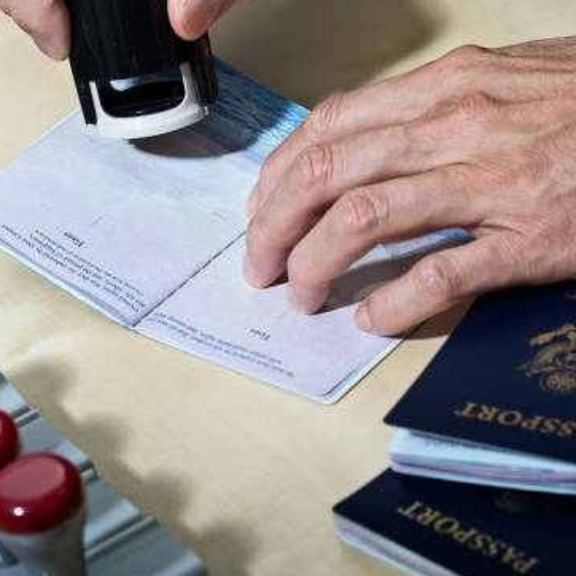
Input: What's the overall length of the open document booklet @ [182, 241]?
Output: roughly 0.16 metres
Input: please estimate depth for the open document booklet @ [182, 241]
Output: roughly 0.67 metres
